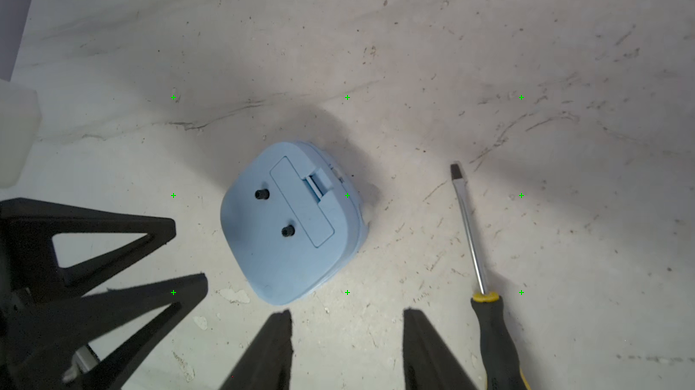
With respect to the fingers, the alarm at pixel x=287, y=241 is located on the left.
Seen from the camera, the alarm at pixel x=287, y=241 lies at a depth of 18.8 cm.
